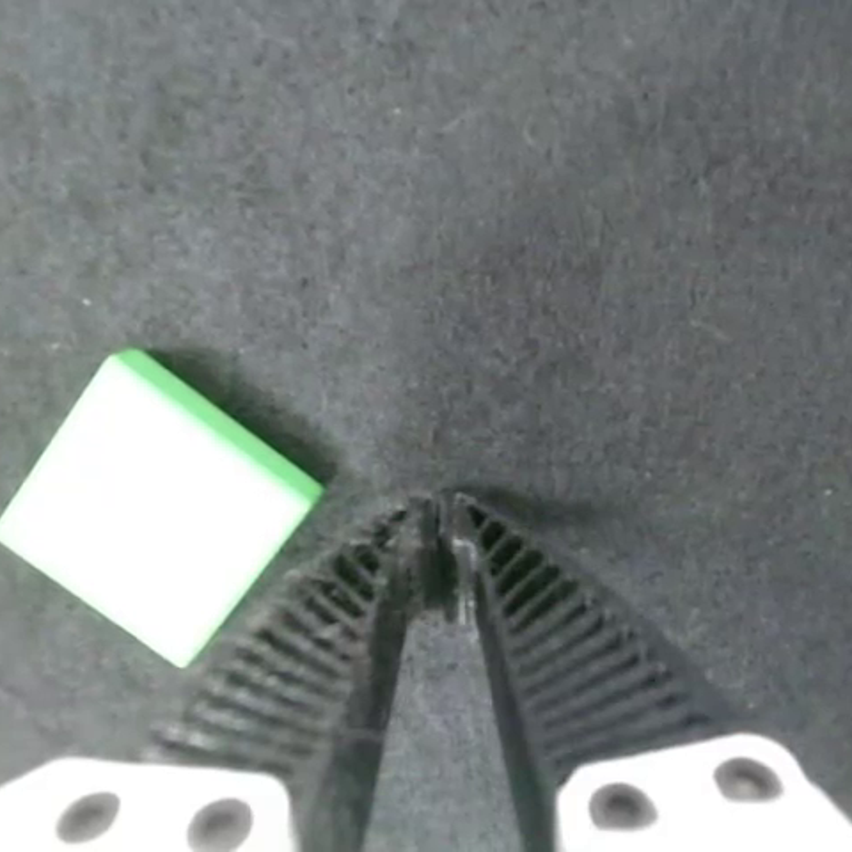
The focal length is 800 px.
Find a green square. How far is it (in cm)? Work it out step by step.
Pixel: (157, 506)
Edges: (56, 435), (252, 582)
Apparent size = sqrt((252 - 56)^2 + (582 - 435)^2) = 245 px
Real size ≈ 3.5 cm
Distance = focal length * real size / apparent size = 800 * 3.5 / 245 = 11.4 cm
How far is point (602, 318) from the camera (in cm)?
11.6
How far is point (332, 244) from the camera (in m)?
0.12
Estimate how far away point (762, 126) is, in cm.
11.1
